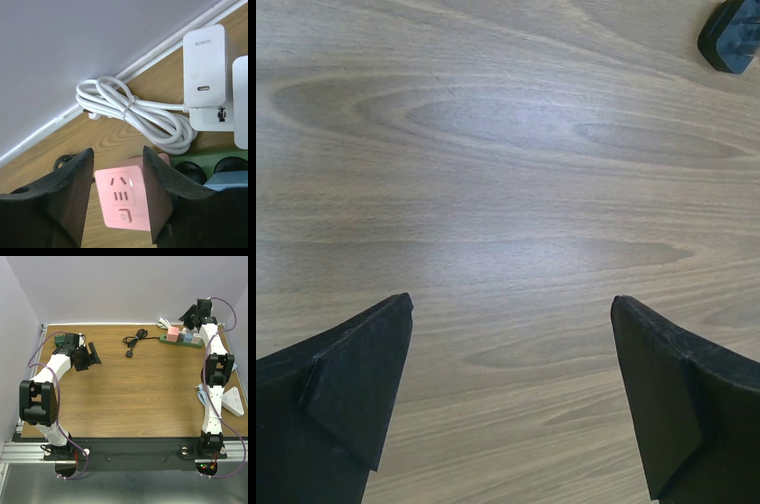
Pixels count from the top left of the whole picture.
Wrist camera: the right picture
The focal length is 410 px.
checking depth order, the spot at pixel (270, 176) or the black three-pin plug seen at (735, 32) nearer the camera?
The spot at pixel (270, 176) is the nearer one.
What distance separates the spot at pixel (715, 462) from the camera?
Depth: 2.7 inches.
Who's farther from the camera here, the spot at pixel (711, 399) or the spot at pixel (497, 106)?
I think the spot at pixel (497, 106).
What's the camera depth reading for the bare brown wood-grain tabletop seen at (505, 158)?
Around 9.1 inches.
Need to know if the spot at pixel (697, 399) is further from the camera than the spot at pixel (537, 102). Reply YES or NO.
NO
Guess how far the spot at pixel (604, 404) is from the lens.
The depth is 13.1 inches.
